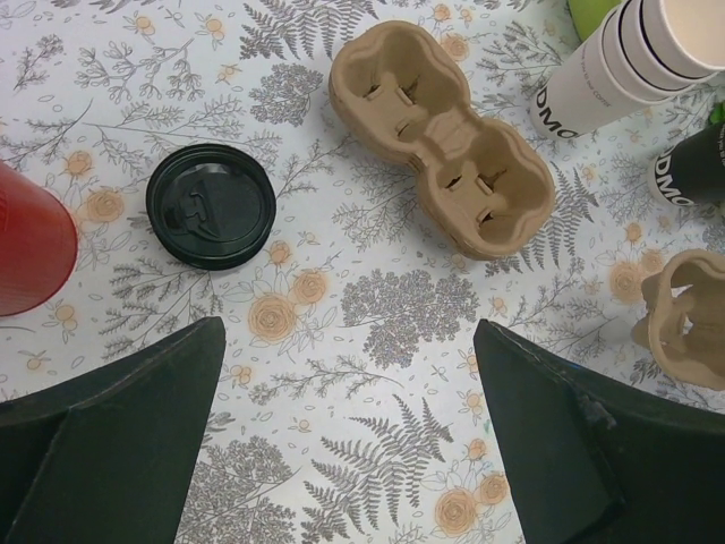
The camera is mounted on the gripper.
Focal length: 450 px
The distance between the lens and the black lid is 13.4 in.
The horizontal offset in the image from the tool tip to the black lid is 4.3 in to the left.
